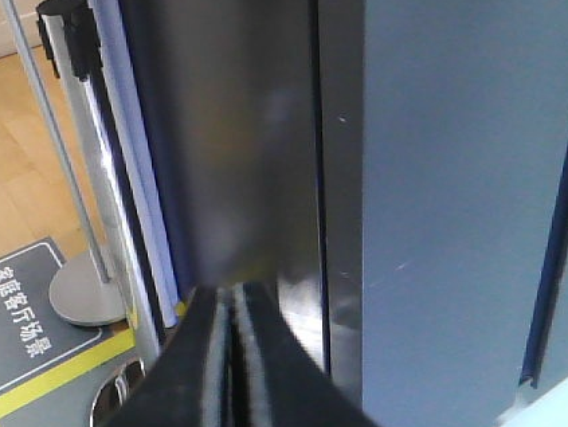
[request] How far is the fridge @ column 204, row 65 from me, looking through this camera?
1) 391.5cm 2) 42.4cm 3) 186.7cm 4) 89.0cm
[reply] 4)
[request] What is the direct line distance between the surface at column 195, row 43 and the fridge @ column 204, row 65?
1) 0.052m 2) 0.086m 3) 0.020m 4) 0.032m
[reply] 4)
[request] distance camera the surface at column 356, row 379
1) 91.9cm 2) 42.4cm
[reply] 1)
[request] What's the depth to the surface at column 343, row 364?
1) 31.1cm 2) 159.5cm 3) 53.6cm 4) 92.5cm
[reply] 4)
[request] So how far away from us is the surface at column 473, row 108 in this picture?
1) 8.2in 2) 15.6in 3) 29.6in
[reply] 3)
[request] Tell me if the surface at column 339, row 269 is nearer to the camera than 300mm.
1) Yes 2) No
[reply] 2)
